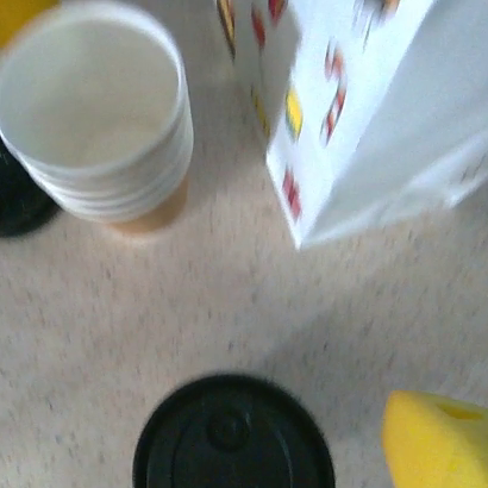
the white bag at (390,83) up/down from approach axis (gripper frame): Up 54 millimetres
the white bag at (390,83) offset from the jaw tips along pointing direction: 76 millimetres
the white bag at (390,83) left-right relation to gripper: Right
